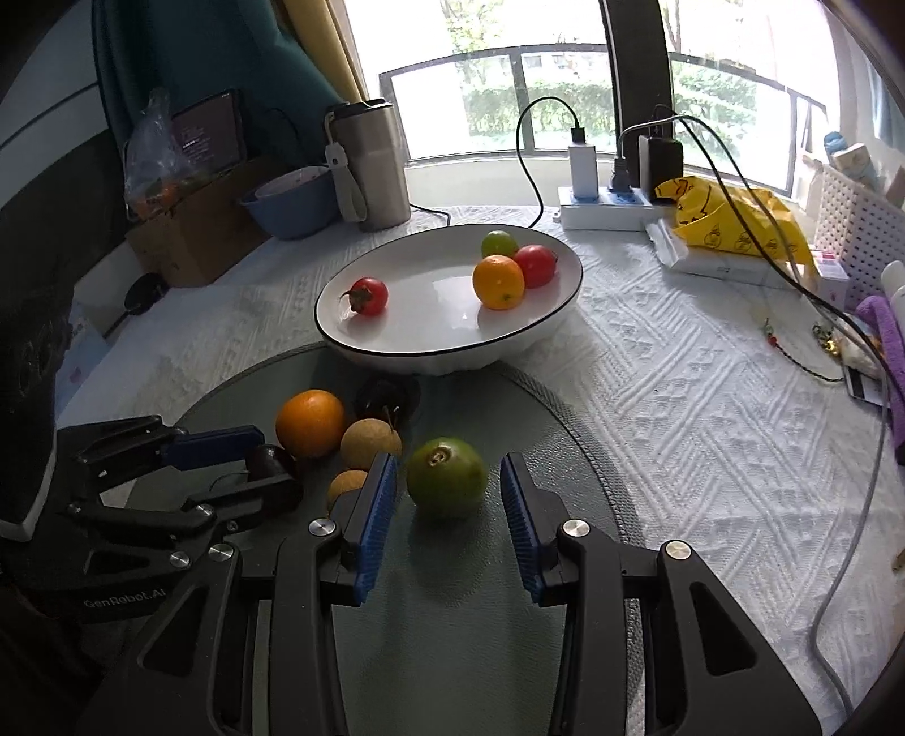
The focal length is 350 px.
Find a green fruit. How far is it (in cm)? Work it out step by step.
Position in the image: (444, 474)
Opposite edges: (406, 477), (487, 477)
Apparent size = 487 - 406 = 81 px
Real size ≈ 3.0 cm
Depth = focal length · real size / apparent size = 350 · 3.0 / 81 = 13.0 cm
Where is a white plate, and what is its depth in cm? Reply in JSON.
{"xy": [435, 328], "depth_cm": 22.2}
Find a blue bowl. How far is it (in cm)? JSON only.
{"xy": [297, 210], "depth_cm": 40.0}
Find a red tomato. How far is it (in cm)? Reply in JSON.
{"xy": [535, 261], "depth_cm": 21.8}
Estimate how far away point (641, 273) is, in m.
0.235
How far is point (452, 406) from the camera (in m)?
0.179
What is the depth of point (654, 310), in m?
0.202
